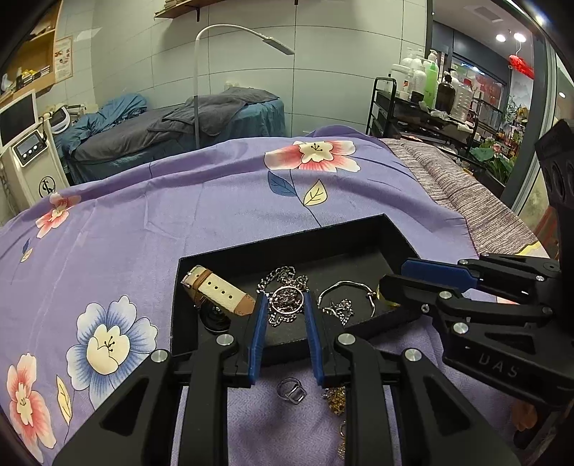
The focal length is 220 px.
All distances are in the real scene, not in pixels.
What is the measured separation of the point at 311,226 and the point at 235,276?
0.102 m

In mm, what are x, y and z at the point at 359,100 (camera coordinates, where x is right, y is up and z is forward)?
(420, 813, 1024)

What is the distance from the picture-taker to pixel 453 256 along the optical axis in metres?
0.216

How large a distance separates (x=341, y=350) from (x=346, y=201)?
23.0 centimetres

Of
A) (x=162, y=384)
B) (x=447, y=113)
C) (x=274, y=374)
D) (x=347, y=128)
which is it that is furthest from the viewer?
(x=447, y=113)

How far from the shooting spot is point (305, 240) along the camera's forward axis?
0.194 metres

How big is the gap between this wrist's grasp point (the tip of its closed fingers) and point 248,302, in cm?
2.5

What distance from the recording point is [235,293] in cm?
13.8

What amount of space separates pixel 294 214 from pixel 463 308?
0.219 m

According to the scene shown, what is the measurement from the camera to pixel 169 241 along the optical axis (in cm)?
25.2

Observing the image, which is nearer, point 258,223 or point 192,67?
point 258,223

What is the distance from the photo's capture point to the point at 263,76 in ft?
3.485

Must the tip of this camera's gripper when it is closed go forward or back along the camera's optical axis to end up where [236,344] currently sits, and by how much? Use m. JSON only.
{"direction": "back", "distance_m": 0.053}

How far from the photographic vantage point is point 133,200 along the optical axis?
32.3cm

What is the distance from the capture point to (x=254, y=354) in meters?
0.075

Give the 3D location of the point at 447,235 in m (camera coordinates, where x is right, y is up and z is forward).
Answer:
(0.223, 0.010, 0.246)

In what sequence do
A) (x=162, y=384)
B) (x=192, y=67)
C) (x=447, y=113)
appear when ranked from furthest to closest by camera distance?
1. (x=192, y=67)
2. (x=447, y=113)
3. (x=162, y=384)

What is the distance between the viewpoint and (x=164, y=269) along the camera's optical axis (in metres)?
0.222

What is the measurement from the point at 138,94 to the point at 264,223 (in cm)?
197.7

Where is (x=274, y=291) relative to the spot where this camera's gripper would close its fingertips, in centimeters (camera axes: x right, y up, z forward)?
(-1.0, -1.0, 6.5)

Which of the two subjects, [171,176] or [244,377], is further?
[171,176]

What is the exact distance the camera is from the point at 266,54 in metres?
0.952

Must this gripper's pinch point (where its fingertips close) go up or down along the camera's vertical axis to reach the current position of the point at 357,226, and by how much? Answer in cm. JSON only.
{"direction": "up", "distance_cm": 5.0}

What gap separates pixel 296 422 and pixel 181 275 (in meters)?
0.148

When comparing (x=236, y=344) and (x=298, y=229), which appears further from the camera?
(x=298, y=229)

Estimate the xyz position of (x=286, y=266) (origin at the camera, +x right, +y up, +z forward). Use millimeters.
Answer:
(0, -23, 212)
